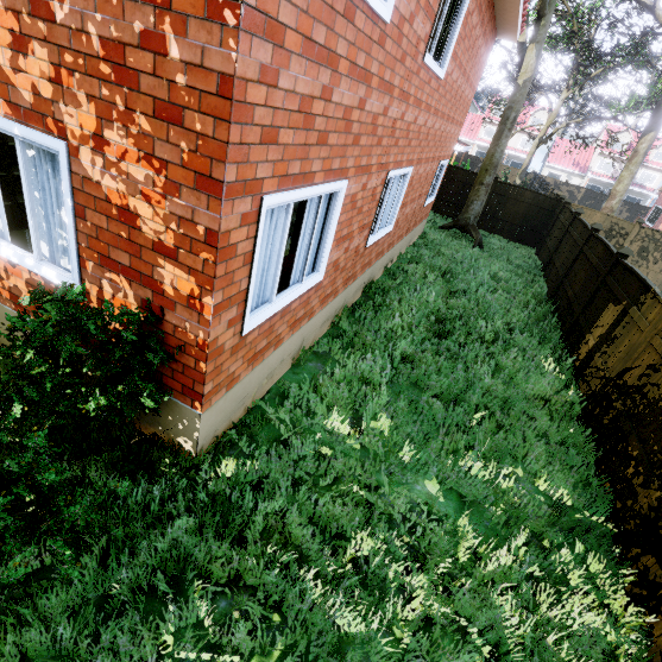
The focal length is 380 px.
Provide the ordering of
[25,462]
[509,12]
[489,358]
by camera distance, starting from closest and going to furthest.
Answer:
[25,462] → [489,358] → [509,12]

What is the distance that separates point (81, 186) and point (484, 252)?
14.1m

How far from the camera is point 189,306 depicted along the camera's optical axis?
3.25 meters

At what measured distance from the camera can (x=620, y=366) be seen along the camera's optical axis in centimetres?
606

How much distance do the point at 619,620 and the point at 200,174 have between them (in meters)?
5.44

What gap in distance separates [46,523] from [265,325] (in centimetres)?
251

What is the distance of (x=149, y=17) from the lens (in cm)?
237

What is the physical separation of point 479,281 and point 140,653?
10.6 metres

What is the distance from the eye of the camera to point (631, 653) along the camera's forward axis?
11.6 ft

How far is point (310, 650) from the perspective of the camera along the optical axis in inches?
120

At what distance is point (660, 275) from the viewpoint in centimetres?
1658

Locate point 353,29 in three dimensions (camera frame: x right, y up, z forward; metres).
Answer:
(0.20, 2.71, 3.38)

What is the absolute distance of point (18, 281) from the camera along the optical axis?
4.10m

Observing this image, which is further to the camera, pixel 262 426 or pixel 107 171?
pixel 262 426

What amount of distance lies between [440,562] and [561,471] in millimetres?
2867

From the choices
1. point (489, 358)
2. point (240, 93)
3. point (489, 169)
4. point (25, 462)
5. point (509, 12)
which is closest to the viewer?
point (240, 93)

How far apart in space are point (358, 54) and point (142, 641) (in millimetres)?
5235

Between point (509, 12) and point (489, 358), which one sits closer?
point (489, 358)

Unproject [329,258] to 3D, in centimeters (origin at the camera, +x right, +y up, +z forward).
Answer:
(-2, 105, 549)

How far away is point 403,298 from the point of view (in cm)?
876

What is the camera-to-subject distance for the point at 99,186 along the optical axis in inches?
122

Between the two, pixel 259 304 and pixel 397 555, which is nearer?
pixel 397 555

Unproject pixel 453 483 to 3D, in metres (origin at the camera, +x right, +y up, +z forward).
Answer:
(1.52, -1.89, 4.76)
